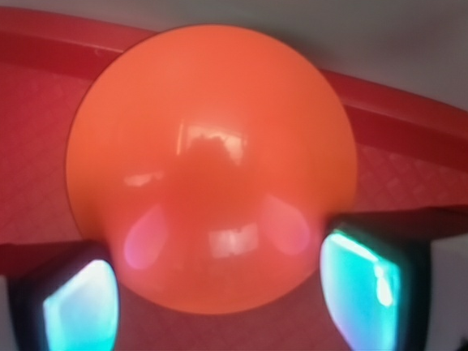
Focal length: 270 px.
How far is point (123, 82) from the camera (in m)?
0.06
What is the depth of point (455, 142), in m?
0.10
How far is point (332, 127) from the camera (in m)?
0.06
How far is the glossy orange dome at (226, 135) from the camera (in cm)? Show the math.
True size ~ 6.8 cm
Endpoints: (140, 295), (277, 41)
Size in the image = sqrt((277 - 140)**2 + (295 - 41)**2) = 289 px
Distance from the camera = focal length * true size / size in the image = 270 * 6.8 / 289 = 6.4 cm
